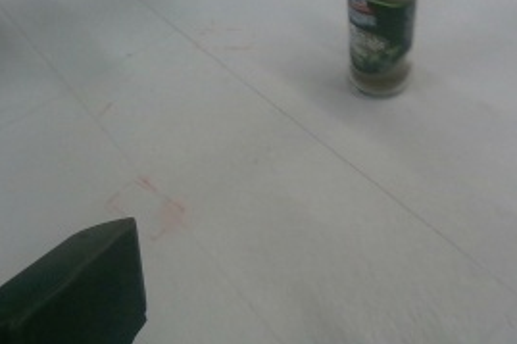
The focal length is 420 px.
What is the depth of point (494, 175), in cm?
22.2
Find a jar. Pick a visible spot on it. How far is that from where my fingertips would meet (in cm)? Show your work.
Where the fingertips would meet: at (343, 239), depth ≈ 11.2 cm
Jar: at (383, 37), depth ≈ 22.5 cm
Forward = object depth − fingertip depth = 22.5 − 11.2 = 11.3 cm
Right of the fingertips ≈ 3.1 cm
Down from the fingertips ≈ -10.1 cm
Straight-line distance = √(forward² + right² + down²) = √(11.3² + 3.1² + (-10.1)²) = 15.5 cm
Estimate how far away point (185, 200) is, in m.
0.235
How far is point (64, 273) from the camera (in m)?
0.065
